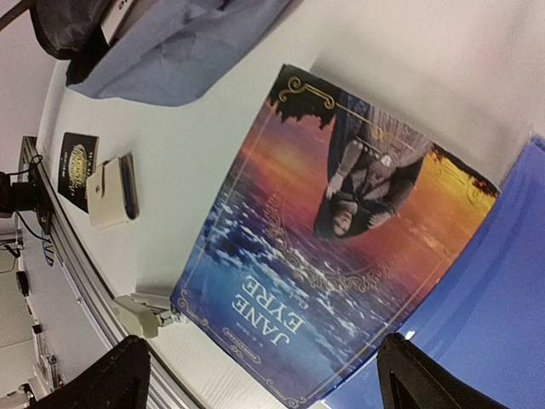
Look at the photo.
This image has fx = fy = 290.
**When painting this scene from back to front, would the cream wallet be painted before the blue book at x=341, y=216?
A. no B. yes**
B

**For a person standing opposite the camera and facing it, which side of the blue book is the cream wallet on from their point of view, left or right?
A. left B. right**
B

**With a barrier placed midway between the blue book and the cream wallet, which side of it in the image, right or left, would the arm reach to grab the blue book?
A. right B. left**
A

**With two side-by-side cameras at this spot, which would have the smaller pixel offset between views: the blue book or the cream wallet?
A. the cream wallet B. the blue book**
A

